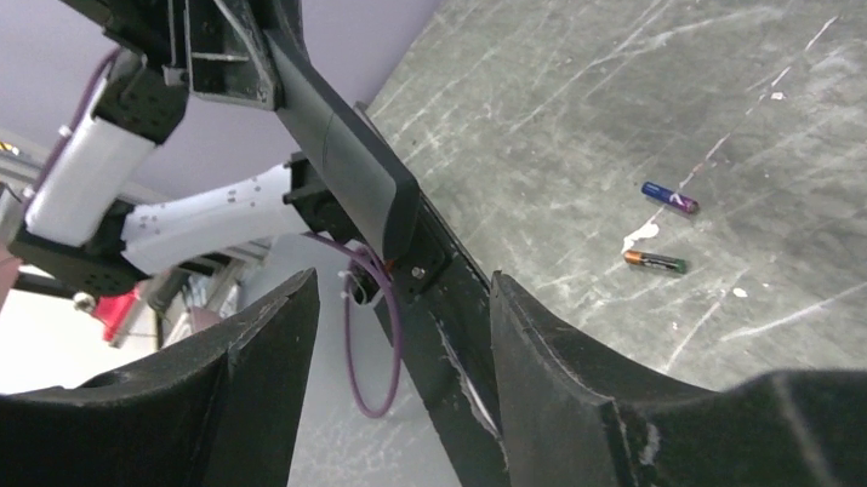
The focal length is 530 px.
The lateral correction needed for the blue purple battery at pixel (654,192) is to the right.
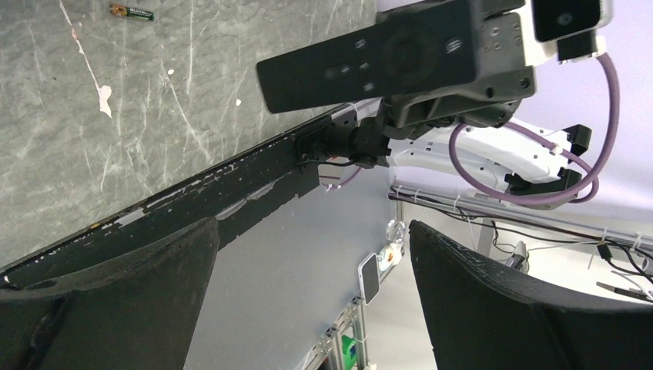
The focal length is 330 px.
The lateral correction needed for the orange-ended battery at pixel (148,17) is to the left.
